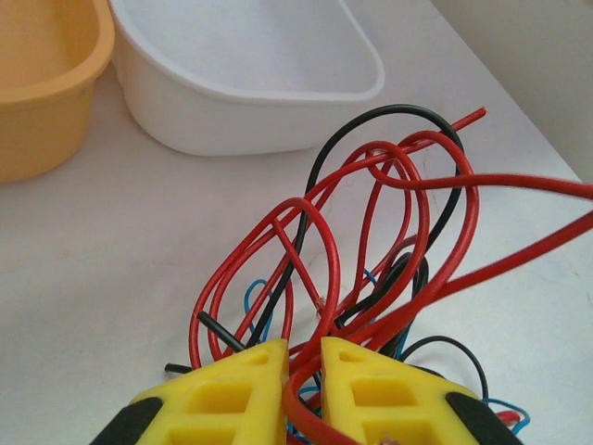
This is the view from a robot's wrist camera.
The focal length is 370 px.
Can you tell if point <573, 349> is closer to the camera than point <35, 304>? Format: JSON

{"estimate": false}

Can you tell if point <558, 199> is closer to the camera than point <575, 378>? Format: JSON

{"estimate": false}

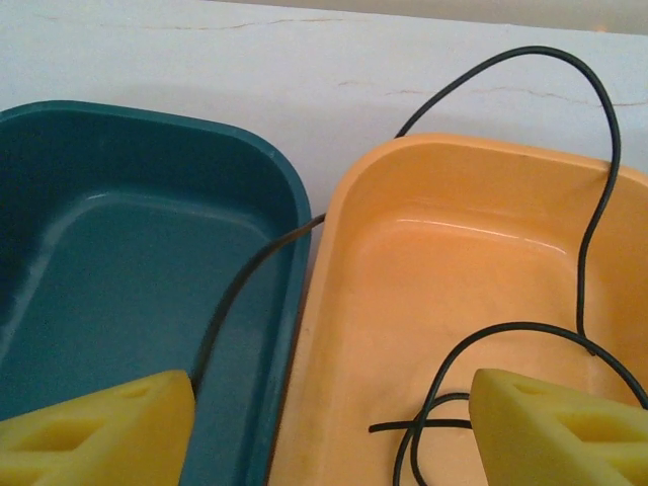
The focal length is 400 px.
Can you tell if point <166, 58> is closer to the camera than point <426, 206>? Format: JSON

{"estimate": false}

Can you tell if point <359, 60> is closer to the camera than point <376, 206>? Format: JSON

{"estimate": false}

